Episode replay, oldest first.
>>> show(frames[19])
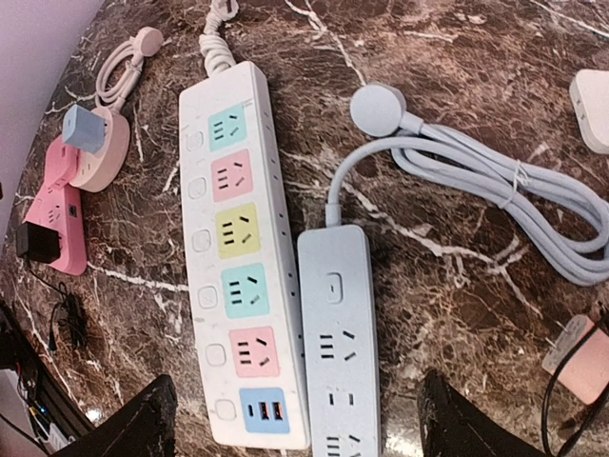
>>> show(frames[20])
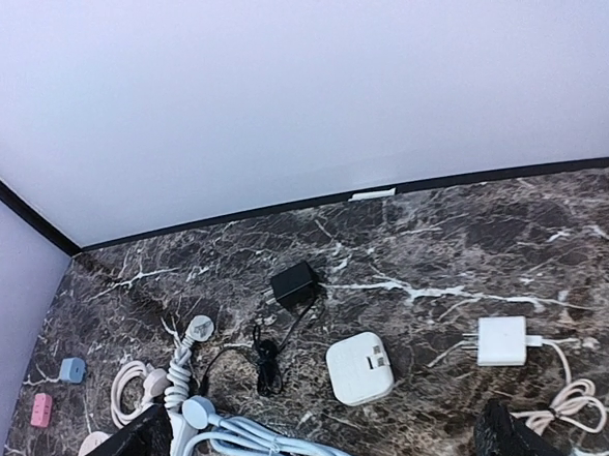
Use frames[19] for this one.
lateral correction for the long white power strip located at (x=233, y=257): left 4.4 cm
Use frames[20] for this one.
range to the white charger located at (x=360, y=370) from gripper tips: 23.7 cm
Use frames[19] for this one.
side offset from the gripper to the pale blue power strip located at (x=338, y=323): right 2.5 cm
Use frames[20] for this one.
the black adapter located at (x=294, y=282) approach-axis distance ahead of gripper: 28.1 cm
